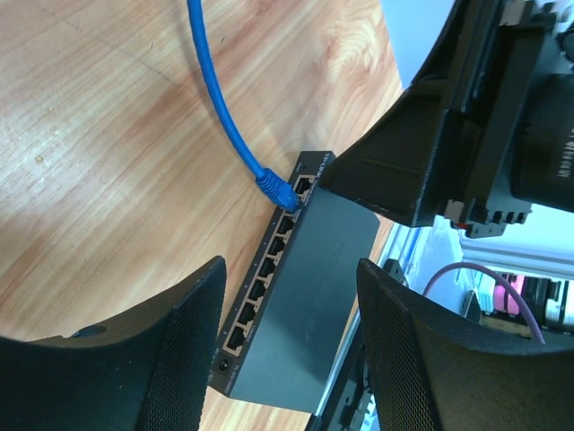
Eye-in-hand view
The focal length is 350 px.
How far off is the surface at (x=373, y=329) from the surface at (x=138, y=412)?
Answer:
About 73 millimeters apart.
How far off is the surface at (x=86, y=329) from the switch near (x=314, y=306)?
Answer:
About 175 millimeters apart.
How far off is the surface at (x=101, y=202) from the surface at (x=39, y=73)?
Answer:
About 51 millimeters apart.
